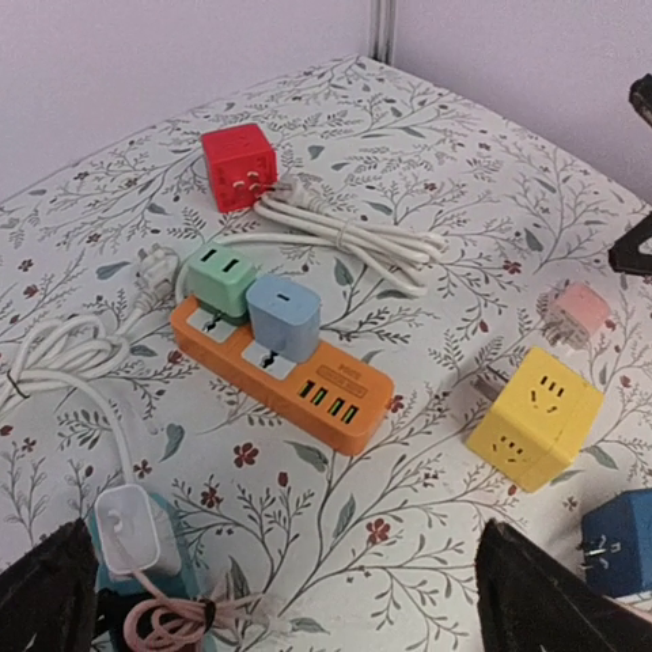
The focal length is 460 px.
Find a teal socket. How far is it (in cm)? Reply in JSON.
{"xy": [220, 277], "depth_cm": 27.8}
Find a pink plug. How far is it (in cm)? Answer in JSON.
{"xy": [579, 311], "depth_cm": 31.1}
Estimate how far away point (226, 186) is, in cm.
40.8
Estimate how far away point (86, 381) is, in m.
0.317
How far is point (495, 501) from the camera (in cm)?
25.7
